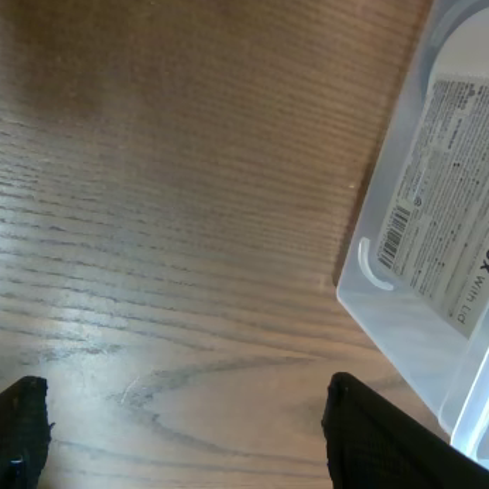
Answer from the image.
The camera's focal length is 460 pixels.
- gripper has to go right for the container at x=485, y=262? Format: JSON
- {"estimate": true}
- Estimate how much forward motion is left before the fingertips draw level with the container at x=485, y=262. (Unit: inches) Format: JSON
- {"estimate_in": 2.3}
